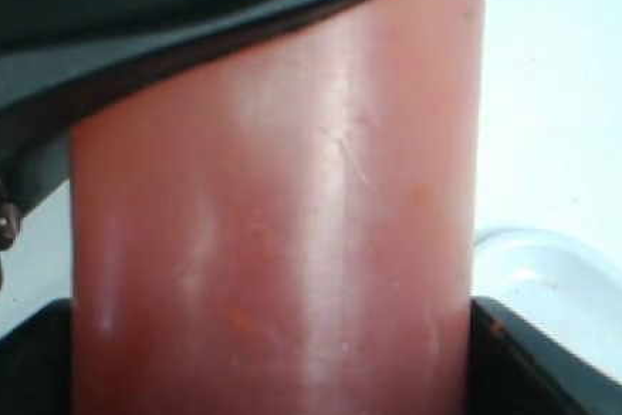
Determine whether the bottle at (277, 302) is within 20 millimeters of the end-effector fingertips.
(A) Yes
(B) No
(B) No
